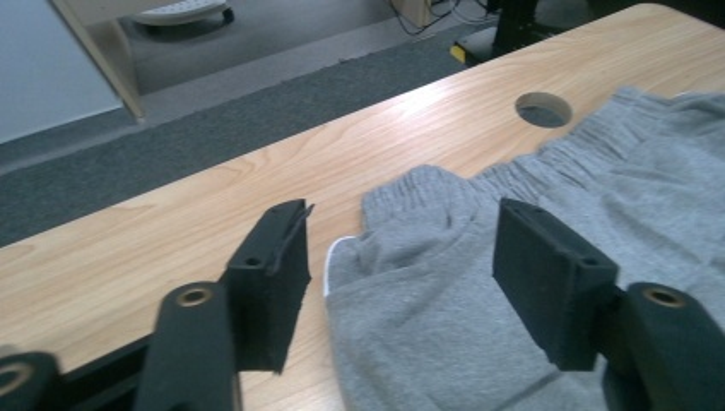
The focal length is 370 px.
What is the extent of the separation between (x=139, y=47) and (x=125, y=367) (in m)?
1.896

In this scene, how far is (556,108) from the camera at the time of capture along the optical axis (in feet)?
1.112

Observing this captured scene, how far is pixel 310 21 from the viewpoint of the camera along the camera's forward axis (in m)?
1.619

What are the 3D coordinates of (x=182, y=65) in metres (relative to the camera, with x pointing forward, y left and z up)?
(1.468, 0.722, 0.554)

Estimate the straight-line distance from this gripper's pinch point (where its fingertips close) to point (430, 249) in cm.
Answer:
9.3

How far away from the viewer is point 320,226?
269 mm

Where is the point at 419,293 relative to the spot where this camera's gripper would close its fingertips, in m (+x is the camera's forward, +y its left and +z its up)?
(0.074, -0.019, -0.037)

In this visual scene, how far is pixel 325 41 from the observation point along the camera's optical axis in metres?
1.516

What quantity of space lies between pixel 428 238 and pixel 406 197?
0.148 ft

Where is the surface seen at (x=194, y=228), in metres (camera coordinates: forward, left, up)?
(0.274, 0.125, -0.017)

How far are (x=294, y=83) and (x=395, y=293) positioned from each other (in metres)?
1.304

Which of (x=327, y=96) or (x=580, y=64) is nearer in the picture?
(x=580, y=64)

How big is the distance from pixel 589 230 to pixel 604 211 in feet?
0.092

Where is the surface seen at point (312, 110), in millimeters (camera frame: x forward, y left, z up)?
(1262, 175, 322)

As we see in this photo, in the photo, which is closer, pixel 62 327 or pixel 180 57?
pixel 62 327

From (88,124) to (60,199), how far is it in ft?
0.954

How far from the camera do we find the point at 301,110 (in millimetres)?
1264

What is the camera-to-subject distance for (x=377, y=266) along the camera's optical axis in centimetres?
19.6

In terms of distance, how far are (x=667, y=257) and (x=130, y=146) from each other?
4.541ft

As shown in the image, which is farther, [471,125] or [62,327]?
[471,125]

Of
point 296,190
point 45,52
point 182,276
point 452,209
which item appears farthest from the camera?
point 45,52

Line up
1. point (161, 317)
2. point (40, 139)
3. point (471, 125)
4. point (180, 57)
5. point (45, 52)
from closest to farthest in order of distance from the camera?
point (161, 317) < point (471, 125) < point (45, 52) < point (40, 139) < point (180, 57)

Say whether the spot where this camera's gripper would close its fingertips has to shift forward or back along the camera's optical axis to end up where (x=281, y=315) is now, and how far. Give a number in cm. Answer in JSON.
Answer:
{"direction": "back", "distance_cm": 3.7}

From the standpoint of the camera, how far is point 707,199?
8.99 inches

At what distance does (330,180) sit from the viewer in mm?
294

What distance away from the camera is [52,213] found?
1.061 metres

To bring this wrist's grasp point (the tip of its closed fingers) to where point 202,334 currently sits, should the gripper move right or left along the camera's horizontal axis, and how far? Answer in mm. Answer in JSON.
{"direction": "left", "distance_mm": 34}
